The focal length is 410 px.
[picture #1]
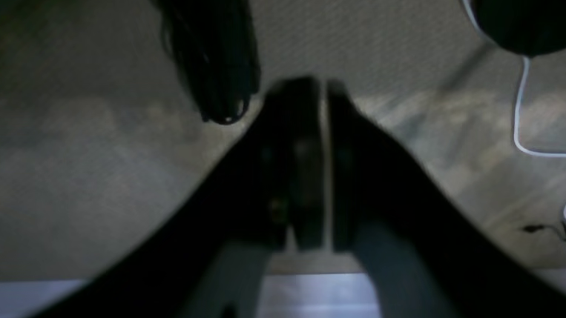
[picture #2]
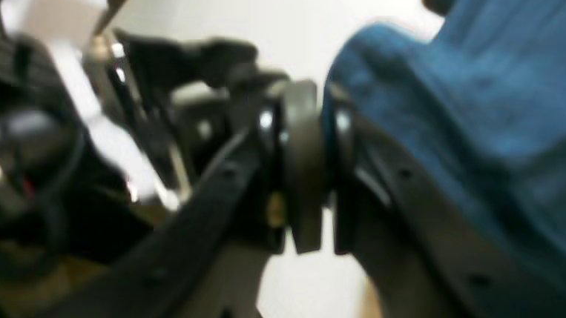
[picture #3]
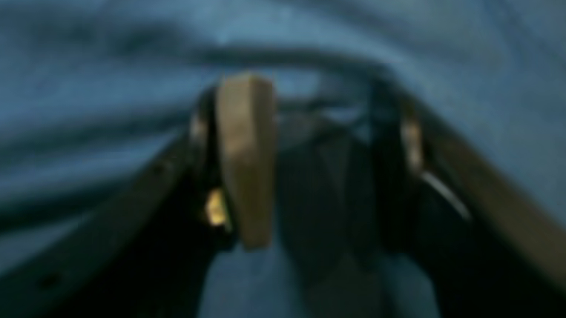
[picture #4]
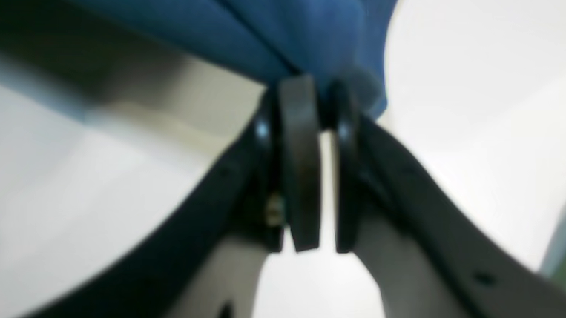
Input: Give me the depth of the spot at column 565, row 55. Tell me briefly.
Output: About 0.209 m.
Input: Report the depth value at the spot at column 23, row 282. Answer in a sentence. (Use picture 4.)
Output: The depth is 0.201 m.
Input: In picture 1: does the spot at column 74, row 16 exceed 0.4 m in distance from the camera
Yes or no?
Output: Yes
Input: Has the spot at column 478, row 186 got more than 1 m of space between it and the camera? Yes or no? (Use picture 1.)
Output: No
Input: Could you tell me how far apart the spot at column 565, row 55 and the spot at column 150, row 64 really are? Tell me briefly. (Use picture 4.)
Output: roughly 0.218 m
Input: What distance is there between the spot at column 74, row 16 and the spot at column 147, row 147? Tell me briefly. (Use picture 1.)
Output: About 0.256 m apart.
